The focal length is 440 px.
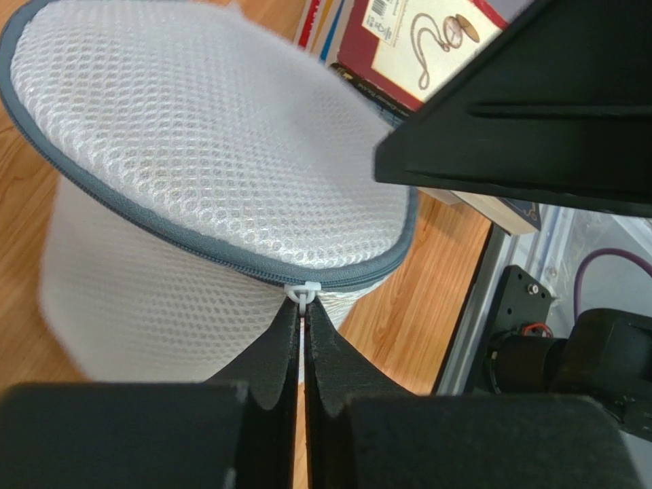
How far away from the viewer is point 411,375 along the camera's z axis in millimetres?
391

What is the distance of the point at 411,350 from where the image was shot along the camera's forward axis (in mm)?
394

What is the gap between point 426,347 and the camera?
15.86 inches

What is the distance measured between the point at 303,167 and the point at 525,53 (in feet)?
0.238

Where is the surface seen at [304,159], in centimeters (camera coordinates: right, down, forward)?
(-0.8, -3.0, 15.4)

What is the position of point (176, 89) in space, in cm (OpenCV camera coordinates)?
(-4.8, -5.0, 14.0)

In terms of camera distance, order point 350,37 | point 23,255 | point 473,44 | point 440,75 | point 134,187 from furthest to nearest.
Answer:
point 473,44 > point 440,75 > point 350,37 > point 23,255 > point 134,187

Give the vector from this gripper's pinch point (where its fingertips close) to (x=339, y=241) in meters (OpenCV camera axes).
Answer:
(0.012, -0.021, -0.009)

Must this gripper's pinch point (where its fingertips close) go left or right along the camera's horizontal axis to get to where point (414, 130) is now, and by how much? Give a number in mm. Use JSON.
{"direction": "right", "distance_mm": 35}

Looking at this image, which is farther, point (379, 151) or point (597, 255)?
point (597, 255)

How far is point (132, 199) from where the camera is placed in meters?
0.116

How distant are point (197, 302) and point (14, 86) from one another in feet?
0.277

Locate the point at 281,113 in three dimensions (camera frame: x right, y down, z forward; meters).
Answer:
(-0.017, -0.048, 0.163)

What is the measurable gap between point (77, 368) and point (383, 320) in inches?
9.29

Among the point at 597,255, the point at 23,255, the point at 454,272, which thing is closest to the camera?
the point at 23,255

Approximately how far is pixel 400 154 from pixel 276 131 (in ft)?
0.146

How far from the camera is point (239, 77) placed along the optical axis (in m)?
0.161

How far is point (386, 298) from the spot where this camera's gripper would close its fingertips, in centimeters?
24.7

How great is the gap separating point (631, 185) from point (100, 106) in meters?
0.143

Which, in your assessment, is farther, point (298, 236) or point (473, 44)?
point (473, 44)

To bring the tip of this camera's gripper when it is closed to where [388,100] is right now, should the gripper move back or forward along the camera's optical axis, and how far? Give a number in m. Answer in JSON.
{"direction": "forward", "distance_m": 0.156}

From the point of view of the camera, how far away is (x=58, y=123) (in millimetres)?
117

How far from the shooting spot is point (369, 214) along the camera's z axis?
0.156m

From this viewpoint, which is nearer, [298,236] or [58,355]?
[298,236]

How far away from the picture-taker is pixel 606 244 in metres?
0.561

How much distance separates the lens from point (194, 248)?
0.389ft

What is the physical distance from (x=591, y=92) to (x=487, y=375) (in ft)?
1.164
